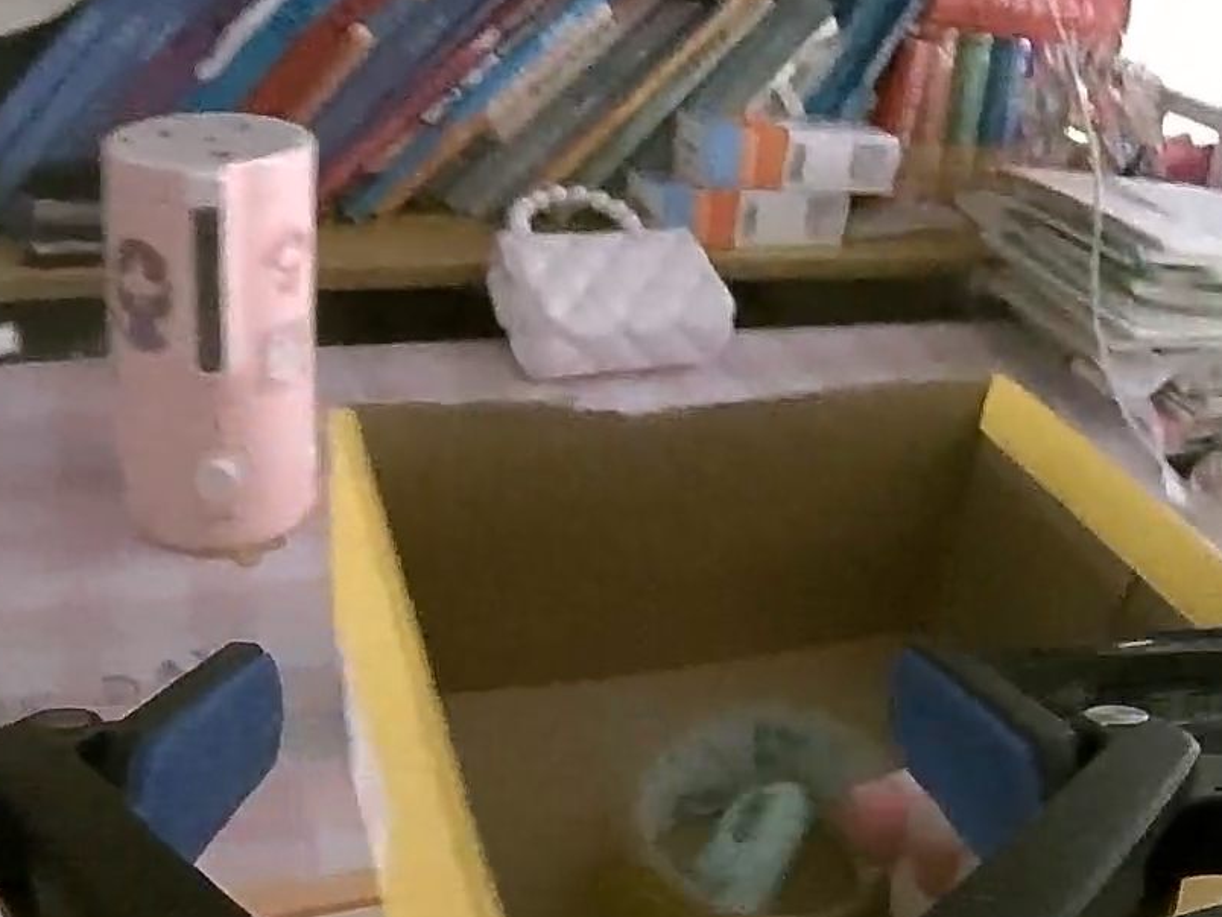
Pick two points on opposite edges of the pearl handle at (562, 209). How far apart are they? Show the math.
True size ≈ 7.6 cm
Opposite edges: (507, 211), (630, 207)
Size in the image = sqrt((630 - 507)^2 + (211 - 207)^2) = 123 px
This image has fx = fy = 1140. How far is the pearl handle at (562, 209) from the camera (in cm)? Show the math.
Depth = focal length * true size / size in the image = 1140 * 7.6 / 123 = 70.4 cm
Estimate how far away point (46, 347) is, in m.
0.56
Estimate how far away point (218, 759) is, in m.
0.11
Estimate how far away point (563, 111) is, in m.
0.70
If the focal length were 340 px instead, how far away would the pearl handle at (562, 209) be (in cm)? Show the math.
Depth = focal length * true size / size in the image = 340 * 7.6 / 123 = 21.0 cm
